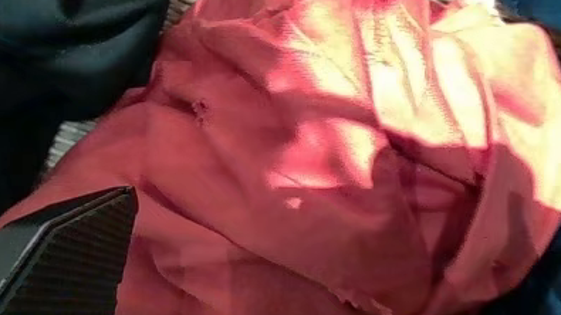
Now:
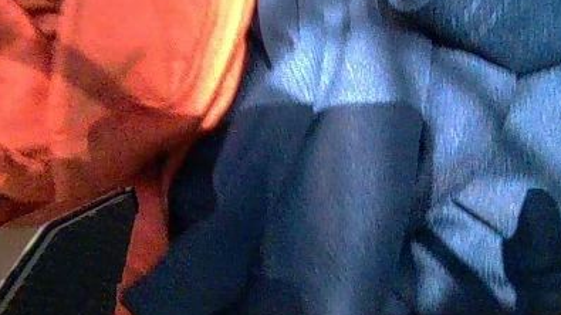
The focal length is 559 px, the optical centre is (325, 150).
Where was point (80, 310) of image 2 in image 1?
on the gripper
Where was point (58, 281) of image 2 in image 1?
on the gripper
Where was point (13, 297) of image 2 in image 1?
on the gripper
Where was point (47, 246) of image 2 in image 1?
on the gripper
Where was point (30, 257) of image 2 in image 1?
on the gripper
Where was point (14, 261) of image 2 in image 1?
on the gripper
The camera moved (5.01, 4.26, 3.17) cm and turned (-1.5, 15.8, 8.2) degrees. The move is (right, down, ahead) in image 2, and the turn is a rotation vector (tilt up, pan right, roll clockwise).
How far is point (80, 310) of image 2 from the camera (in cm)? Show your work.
Match in image 1: it moves with the camera, so can't triangulate
Depth ≈ 8.2 cm
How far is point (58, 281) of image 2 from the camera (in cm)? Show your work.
Match in image 1: it moves with the camera, so can't triangulate
Depth ≈ 7.6 cm
